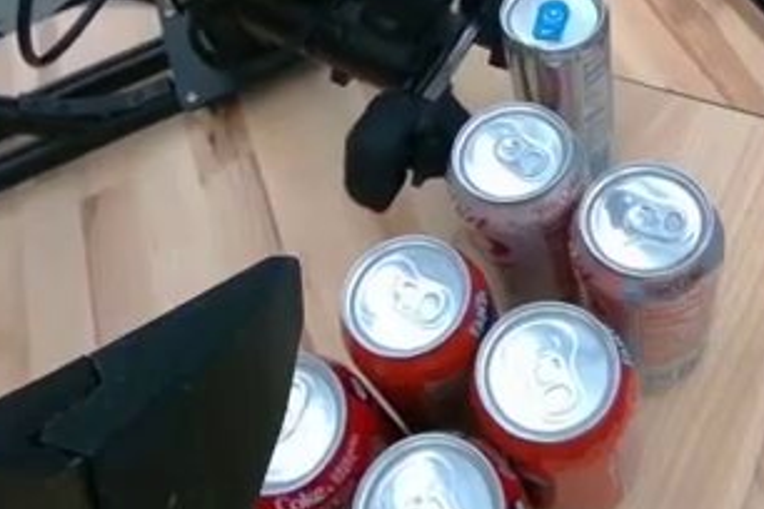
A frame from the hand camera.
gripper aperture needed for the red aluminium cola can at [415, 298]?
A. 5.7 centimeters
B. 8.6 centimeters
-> A
